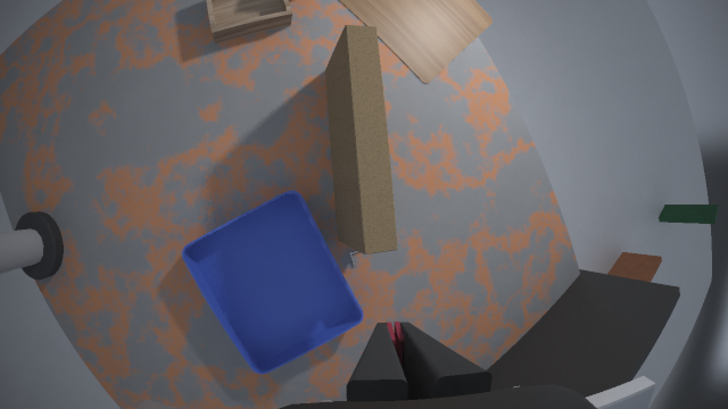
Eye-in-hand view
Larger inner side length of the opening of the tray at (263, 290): 6.7 inches
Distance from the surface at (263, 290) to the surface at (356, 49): 11.3 inches
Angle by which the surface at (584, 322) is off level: 90 deg
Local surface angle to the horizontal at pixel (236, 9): 0 deg
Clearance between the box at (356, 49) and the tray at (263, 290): 0.7 inches
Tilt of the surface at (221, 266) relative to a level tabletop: 0 deg
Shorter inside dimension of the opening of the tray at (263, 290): 5.8 inches
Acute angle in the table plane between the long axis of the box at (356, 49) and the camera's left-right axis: 85 deg
